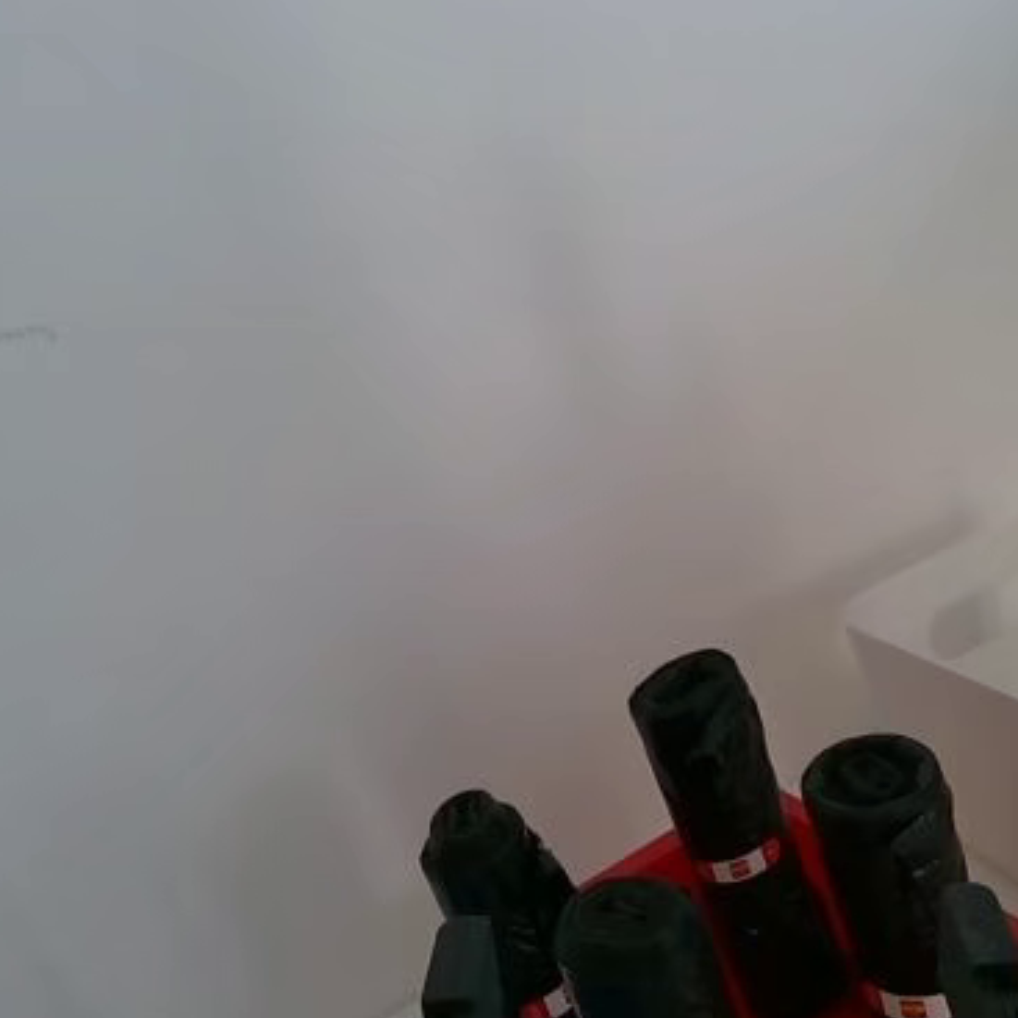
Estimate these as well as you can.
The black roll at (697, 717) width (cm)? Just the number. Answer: 3.7
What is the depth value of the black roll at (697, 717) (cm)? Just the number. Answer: 39.2
